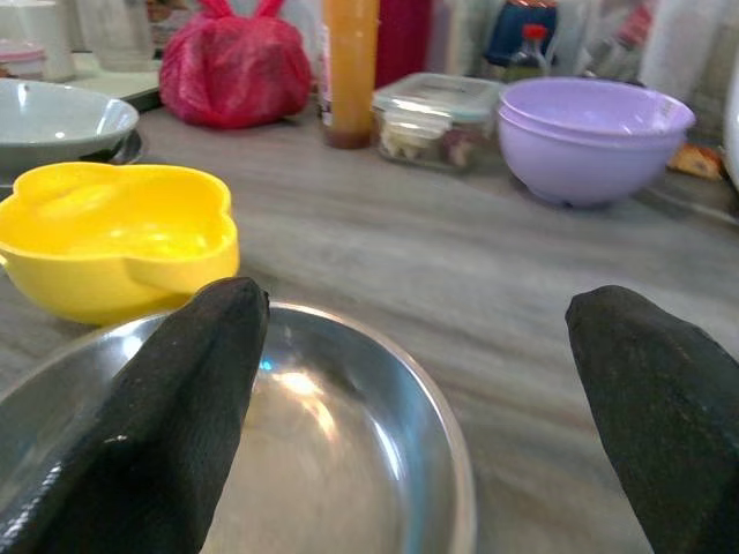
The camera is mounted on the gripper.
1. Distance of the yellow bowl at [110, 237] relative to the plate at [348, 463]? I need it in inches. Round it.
Approx. 8 inches
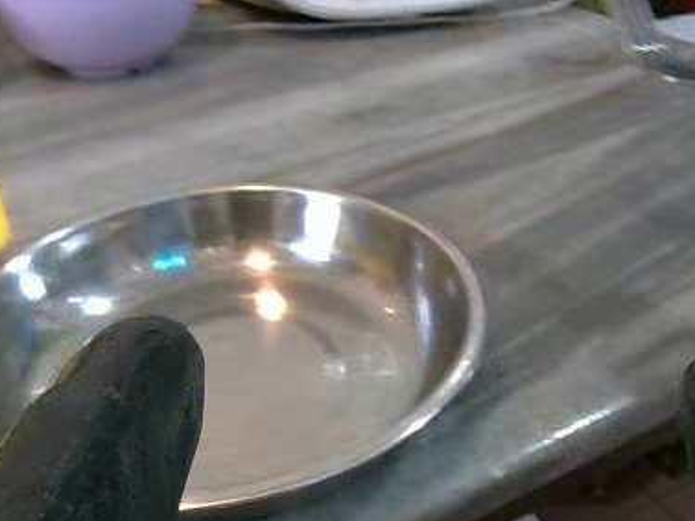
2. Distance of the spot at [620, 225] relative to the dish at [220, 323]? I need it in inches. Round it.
Approx. 7 inches
